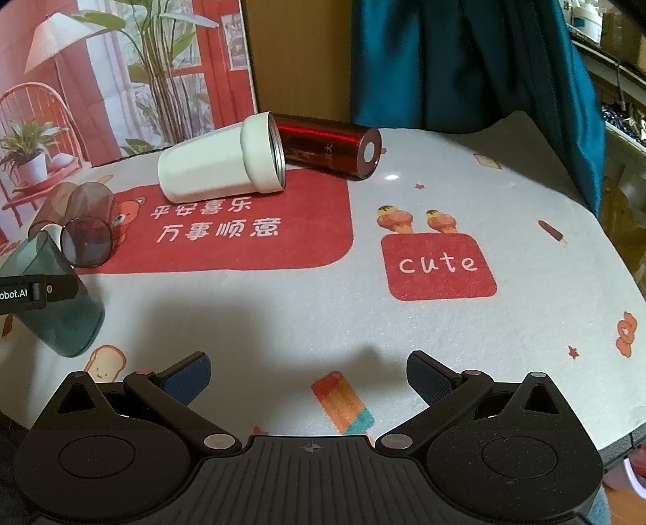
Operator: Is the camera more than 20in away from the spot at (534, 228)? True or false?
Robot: false
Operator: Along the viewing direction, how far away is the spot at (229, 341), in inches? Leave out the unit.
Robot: 8
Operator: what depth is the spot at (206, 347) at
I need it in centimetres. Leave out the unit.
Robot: 20
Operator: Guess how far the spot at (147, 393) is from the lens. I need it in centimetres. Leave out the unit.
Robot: 7
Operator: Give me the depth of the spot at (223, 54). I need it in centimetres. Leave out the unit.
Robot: 52
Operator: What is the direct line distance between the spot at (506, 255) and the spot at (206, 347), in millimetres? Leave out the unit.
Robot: 268
